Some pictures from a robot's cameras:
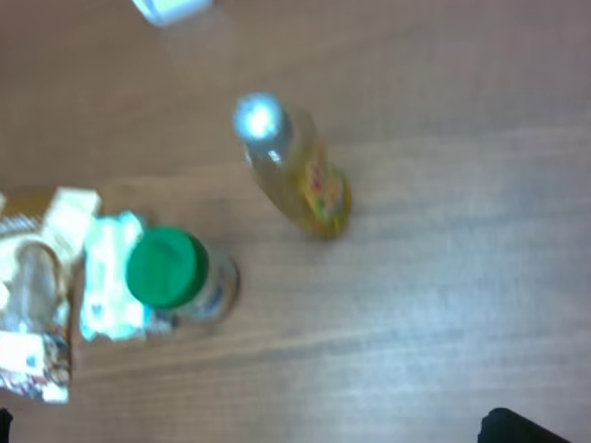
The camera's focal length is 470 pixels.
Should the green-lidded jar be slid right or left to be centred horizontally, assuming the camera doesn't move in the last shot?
Right
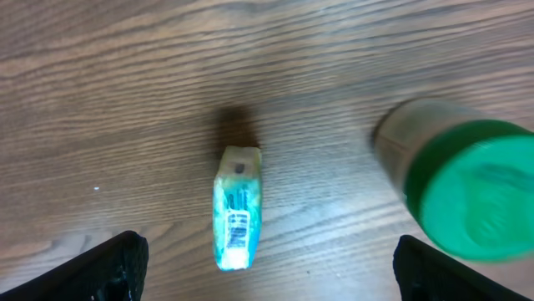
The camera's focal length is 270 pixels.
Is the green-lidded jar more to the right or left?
Right
